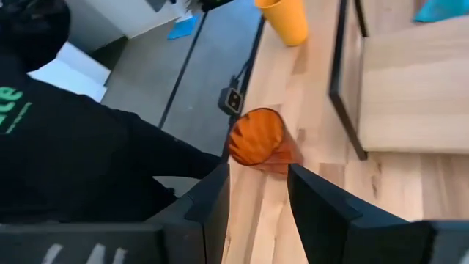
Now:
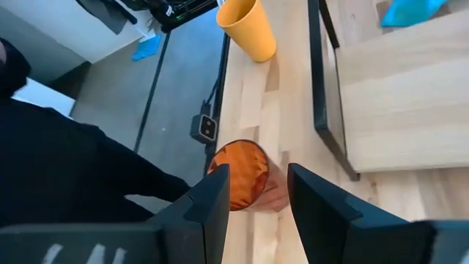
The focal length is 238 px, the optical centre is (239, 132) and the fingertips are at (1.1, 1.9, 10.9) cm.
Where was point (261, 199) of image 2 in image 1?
[275, 159]
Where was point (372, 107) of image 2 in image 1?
[390, 93]
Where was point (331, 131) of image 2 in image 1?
[343, 100]
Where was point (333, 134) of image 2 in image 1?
[345, 106]
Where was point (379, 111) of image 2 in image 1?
[395, 98]
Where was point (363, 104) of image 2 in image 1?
[382, 90]
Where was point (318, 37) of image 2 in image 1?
[342, 24]
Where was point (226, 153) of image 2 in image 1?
[249, 120]
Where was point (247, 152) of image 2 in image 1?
[267, 120]
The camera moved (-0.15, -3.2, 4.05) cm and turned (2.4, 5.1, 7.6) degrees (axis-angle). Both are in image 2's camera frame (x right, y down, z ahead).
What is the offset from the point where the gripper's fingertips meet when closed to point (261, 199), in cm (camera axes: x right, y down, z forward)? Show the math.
Match in image 1: (275, 159)
Lens distortion: small
With the camera's turn undone = (275, 159) rotated by (-2.4, -5.1, -7.6) degrees = (258, 165)
Shift in y = 165 − 199 = -34 px
Pixels from centre = 165 − 132 = 33 px
Depth = (focal length × move down − pixels from centre × move ahead) / shift = (238 × (-3.2) − 33 × 4.05) / (-34) = (-761.6 − 133.65) / (-34) = -895.25 / (-34) = 26.3 cm
Right of the camera = (x − centre x) × depth / focal length = (261 − 239) × 26.3 / 238 = 2.4 cm
Down from the camera = (y − centre y) × depth / focal length = (199 − 132) × 26.3 / 238 = 7.4 cm
From the fingertips = (right, down, depth) − fingertips = (2.4, 7.4, 26.3) − (1.1, 1.9, 10.9) = (1.3, 5.5, 15.4) cm
Would the fingertips close on that exact spot? no
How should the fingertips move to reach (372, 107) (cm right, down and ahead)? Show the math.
Match in image 1: (390, 93)
Lens distortion: small
With the camera's turn undone = (390, 93) rotated by (-2.4, -5.1, -7.6) degrees = (356, 88)
Shift in y = 88 − 107 = -19 px
Pixels from centre = 88 − 132 = -44 px
Depth = (focal length × move down − pixels from centre × move ahead) / shift = (238 × (-3.2) − (-44) × 4.05) / (-19) = (-761.6 − (-178.2)) / (-19) = -583.4 / (-19) = 30.7 cm
Right of the camera = (x − centre x) × depth / focal length = (372 − 239) × 30.7 / 238 = 17.2 cm
Down from the camera = (y − centre y) × depth / focal length = (107 − 132) × 30.7 / 238 = -3.2 cm
From the fingertips = (right, down, depth) − fingertips = (17.2, -3.2, 30.7) − (1.1, 1.9, 10.9) = (16.1, -5.1, 19.8) cm
Would the fingertips close on that exact spot? no
